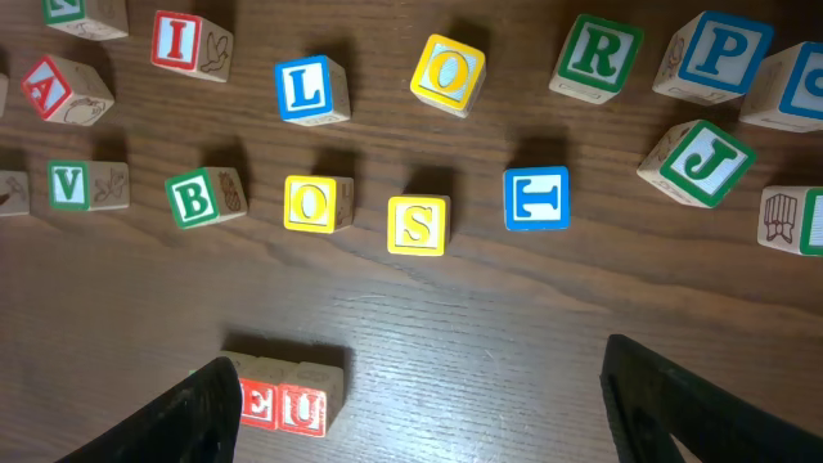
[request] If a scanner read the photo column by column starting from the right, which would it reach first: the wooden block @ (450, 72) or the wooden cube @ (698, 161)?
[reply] the wooden cube
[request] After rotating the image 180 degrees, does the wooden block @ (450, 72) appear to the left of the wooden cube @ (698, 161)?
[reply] no
